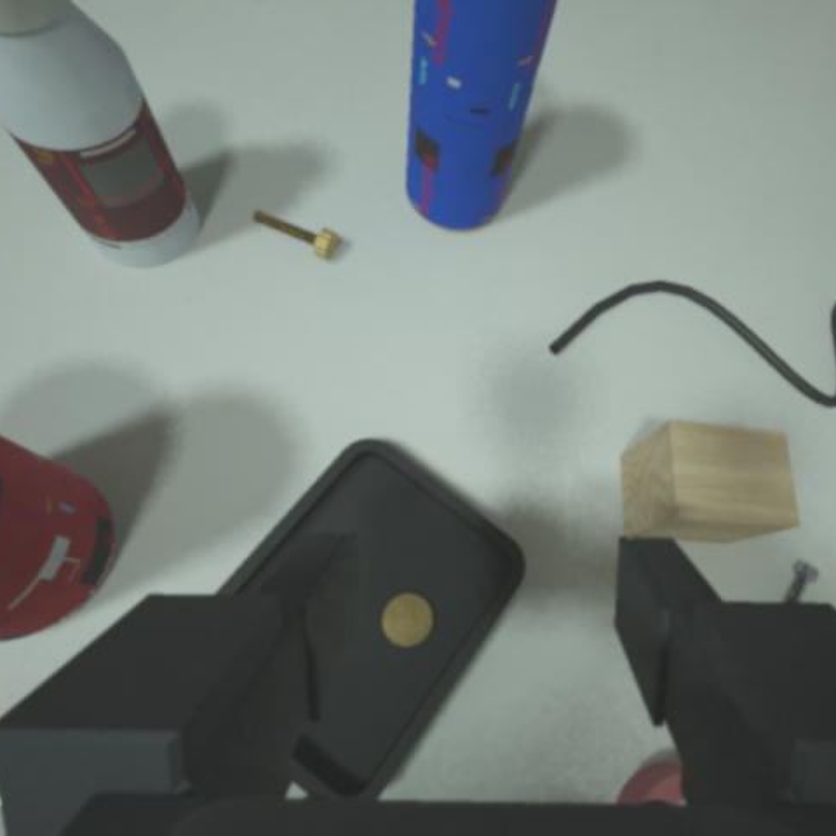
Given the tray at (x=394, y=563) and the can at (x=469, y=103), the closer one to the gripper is the tray.
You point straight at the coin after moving 1.3 in to the left and 2.4 in down.
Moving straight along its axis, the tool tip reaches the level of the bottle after 3.3 in.
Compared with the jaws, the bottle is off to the left.
